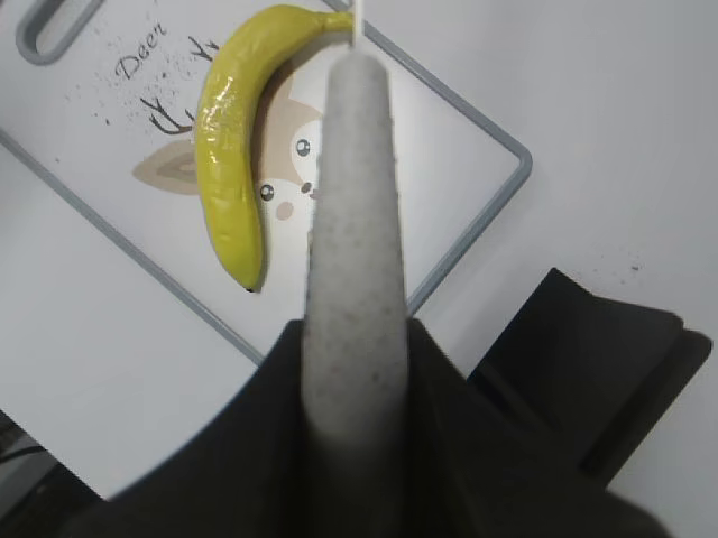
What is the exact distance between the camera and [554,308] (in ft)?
1.134

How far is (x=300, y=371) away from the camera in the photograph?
0.095 m

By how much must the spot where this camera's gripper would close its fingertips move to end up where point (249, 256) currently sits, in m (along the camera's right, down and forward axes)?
(-0.070, -0.021, 0.231)

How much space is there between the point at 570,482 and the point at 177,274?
0.352 m

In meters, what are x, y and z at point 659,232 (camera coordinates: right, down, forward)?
(0.190, -0.010, 0.353)

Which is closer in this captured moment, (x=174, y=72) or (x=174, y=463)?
(x=174, y=463)

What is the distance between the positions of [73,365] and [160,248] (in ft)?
0.353

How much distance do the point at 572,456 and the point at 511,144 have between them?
0.639 feet

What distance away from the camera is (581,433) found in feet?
0.814

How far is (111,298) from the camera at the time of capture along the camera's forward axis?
0.391m

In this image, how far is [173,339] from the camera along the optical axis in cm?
38.7

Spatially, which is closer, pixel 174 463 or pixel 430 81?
pixel 174 463

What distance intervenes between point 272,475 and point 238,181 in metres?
0.294

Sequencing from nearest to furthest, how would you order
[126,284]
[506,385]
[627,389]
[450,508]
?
[450,508]
[627,389]
[506,385]
[126,284]

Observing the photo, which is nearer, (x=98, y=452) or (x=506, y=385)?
(x=506, y=385)

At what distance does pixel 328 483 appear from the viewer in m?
0.090

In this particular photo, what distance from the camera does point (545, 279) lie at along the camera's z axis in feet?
1.181

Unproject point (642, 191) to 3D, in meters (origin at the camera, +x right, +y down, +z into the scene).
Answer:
(0.179, -0.037, 0.353)

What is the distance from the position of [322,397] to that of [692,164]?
1.135 feet

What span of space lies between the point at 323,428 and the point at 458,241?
0.281m

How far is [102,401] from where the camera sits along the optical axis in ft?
1.291

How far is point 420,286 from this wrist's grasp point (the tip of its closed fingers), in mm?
246

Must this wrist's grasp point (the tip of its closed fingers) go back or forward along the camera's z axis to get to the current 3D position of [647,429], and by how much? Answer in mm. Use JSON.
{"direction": "forward", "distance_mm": 117}

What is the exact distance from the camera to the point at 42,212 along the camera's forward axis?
39.4 centimetres

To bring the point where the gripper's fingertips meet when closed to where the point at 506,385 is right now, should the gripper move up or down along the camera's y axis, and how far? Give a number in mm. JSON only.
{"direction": "down", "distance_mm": 55}

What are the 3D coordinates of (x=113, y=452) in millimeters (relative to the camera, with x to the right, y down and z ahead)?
(-175, 145, 393)

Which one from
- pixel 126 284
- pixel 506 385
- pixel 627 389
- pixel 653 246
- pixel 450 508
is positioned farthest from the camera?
pixel 126 284
